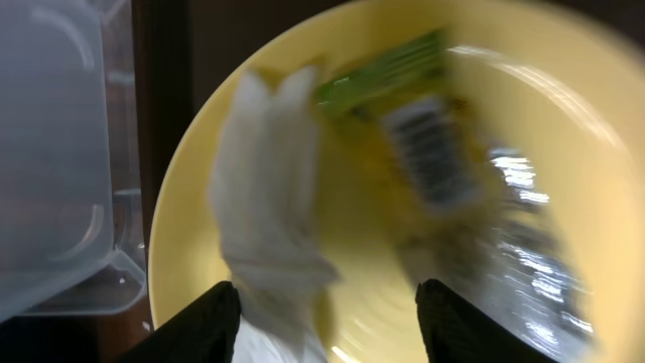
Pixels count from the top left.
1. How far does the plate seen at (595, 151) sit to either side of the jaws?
right: 9.0 cm
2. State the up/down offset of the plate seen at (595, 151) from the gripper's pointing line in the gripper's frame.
up: 3.4 cm
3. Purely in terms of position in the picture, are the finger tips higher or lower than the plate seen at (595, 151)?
lower
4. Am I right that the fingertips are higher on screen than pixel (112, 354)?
yes
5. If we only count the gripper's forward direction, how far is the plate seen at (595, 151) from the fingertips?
around 3.0 cm
